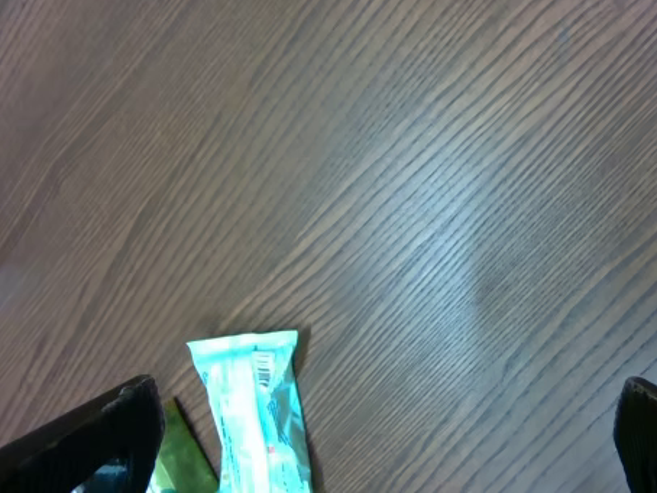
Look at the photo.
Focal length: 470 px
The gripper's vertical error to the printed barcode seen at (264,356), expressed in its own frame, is 147 mm down.
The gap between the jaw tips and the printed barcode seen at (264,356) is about 257 mm.
